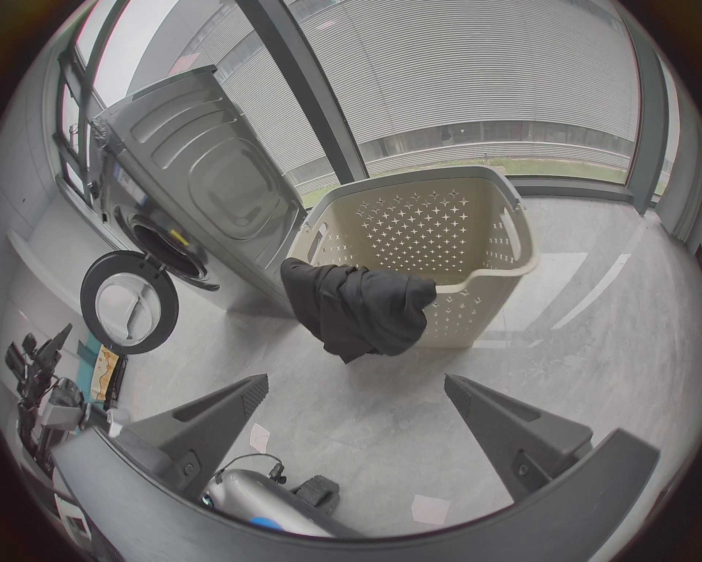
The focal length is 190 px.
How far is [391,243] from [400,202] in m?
0.138

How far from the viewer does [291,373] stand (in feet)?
1.938

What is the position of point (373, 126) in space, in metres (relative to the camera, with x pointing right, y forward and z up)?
(0.084, 0.610, 0.595)

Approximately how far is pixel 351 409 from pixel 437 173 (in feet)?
1.975

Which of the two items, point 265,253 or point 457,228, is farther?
point 265,253

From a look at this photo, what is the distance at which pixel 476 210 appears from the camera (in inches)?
13.31

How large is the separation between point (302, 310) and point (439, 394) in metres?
0.385

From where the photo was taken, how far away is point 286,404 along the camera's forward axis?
0.531 meters

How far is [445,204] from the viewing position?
1.201ft

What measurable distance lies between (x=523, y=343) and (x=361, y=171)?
0.835 meters

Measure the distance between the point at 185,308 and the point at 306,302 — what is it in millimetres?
1566

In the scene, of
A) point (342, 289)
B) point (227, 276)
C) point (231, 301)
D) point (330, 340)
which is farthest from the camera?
point (231, 301)

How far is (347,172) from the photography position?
685 millimetres

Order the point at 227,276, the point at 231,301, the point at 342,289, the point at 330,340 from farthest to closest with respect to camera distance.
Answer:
1. the point at 231,301
2. the point at 227,276
3. the point at 330,340
4. the point at 342,289

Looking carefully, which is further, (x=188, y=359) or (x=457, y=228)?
(x=188, y=359)

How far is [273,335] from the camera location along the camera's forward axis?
28.07 inches

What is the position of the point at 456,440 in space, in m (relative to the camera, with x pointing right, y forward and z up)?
(0.241, 0.321, -0.370)

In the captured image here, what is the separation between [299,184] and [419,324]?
0.944 metres

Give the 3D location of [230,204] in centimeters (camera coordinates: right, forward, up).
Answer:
(-31.7, 42.7, 20.0)

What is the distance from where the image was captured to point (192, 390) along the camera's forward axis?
72.8 cm

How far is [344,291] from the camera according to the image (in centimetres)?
26.7

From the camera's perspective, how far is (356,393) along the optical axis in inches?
18.81

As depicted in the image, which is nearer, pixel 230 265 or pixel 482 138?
pixel 230 265
